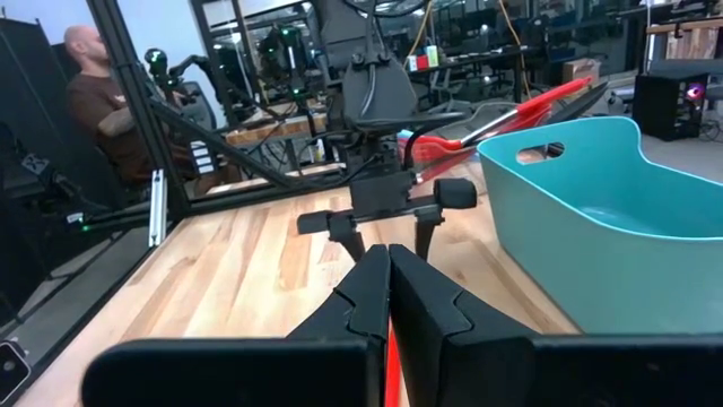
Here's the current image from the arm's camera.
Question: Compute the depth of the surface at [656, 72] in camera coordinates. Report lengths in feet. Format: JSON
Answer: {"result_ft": 9.9}

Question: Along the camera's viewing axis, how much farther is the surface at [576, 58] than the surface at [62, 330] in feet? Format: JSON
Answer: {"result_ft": 11.3}

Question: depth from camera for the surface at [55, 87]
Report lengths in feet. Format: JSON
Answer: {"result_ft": 7.5}

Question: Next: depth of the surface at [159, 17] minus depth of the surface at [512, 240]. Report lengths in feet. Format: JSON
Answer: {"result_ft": 8.3}

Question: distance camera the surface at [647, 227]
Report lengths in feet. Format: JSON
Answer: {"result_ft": 1.3}

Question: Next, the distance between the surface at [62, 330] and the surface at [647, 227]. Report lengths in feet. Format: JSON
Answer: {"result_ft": 2.3}

